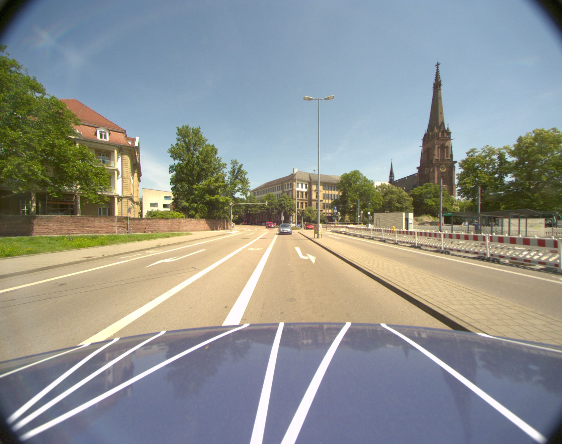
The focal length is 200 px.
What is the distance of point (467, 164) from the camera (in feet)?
158

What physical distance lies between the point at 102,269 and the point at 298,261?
7.82 m

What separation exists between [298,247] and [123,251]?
34.5 ft

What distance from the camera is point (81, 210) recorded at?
108ft

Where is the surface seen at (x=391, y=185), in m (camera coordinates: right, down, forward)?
(40.21, -14.30, 72.71)

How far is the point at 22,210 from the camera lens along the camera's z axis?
29563 mm

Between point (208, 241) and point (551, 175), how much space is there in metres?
61.2

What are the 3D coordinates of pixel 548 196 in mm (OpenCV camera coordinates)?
(49431, -5067, 36612)

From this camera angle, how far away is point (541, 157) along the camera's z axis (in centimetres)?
3681

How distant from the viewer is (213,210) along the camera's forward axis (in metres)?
37.1

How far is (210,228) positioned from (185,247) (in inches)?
968

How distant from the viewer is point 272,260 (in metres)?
8.79

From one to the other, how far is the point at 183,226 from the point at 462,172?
67.9 meters

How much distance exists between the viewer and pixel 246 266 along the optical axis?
25.6 feet

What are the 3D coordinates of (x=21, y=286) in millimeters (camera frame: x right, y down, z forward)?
(-7590, 1814, 5756)

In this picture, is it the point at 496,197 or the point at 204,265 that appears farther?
the point at 496,197

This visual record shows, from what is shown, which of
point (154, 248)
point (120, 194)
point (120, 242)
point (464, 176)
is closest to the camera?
point (154, 248)

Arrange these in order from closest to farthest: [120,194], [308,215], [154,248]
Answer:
[154,248] → [120,194] → [308,215]

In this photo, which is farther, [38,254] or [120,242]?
[120,242]

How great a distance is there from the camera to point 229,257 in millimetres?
9819

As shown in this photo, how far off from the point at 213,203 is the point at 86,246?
2733 centimetres

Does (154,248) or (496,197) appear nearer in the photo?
(154,248)

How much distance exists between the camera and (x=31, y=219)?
21423 mm
